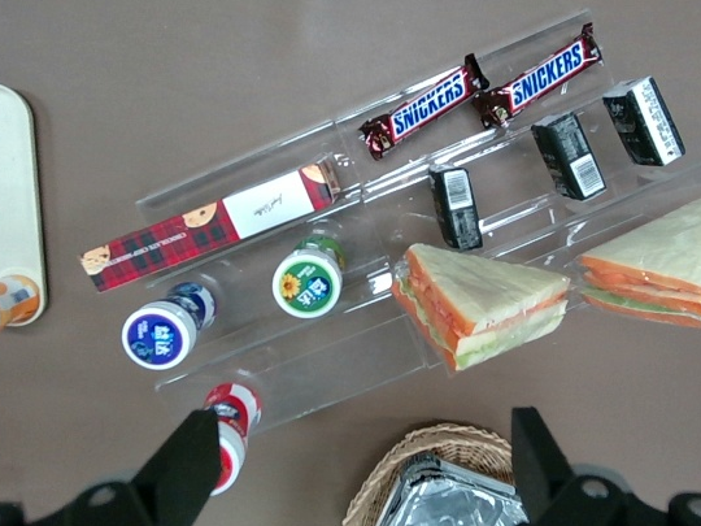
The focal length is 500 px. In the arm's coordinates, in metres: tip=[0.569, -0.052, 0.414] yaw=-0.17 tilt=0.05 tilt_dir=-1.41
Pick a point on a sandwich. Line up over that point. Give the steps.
Sandwich: at (675, 260)
Spot straight below the gripper: (387, 222)
Offset right in the image ≈ 0.205 m
Offset up in the image ≈ 0.000 m
Image right, in the arm's axes = (cos(yaw), sin(yaw)) = (cos(-0.17), sin(-0.17)) = (0.986, -0.169)
Image up, in the arm's axes = (-sin(yaw), cos(yaw)) = (0.169, 0.986)
Move = offset right · image right + offset up · image up = 0.205 · (0.986, -0.169) + 0.000 · (0.169, 0.986) = (0.202, -0.035) m
New position = tip + move = (0.569, -0.052) + (0.202, -0.035) = (0.771, -0.087) m
Length of the move = √(0.202² + (-0.035)²) = 0.205 m
Lined up already (within 0.02 m)? 0.205 ≥ 0.02, so no
